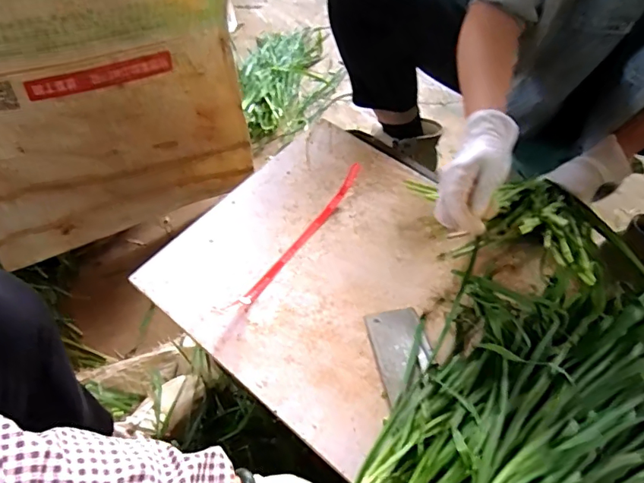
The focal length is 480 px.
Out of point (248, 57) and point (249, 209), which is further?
point (248, 57)

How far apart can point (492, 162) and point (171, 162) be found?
60.1 centimetres

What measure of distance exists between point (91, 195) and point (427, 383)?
645mm

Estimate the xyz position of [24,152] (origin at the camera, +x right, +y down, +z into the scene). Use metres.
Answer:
(-0.472, -0.142, 0.744)

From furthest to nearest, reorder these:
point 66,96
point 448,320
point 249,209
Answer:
1. point 66,96
2. point 249,209
3. point 448,320

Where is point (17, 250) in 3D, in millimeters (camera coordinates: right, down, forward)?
(-495, 14, 760)

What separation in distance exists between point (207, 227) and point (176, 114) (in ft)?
1.042

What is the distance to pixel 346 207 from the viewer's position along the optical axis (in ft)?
2.114

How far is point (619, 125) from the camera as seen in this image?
657 mm

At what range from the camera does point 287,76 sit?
1.105 m

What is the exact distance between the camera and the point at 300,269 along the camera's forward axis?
0.600 metres

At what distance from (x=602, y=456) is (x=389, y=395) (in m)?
0.195

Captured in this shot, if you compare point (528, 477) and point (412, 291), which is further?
point (412, 291)

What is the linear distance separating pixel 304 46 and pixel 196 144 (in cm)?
46.1

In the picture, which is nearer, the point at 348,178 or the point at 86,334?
the point at 348,178

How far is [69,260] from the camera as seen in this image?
85.8cm

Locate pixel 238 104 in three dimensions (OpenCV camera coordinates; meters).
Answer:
(-0.158, -0.256, 0.895)

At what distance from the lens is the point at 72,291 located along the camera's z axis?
2.776ft

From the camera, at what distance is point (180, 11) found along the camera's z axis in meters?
0.768

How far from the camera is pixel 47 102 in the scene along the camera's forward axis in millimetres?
720

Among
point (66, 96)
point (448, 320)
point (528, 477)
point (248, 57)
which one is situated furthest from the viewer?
point (248, 57)

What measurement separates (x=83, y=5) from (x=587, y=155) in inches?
28.81

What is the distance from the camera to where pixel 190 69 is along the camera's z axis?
0.822 meters
